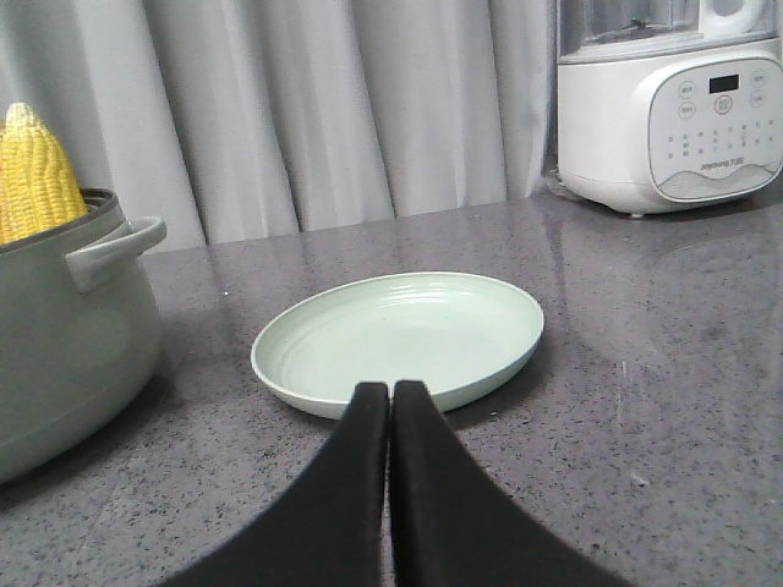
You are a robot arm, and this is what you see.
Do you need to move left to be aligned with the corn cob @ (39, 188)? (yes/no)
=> Yes.
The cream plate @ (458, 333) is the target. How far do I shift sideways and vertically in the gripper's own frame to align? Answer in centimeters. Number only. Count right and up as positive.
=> (5.2, -12.8)
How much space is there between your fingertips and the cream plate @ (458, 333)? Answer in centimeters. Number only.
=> 32.6
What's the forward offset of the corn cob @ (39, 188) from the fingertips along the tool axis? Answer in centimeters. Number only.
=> 30.8
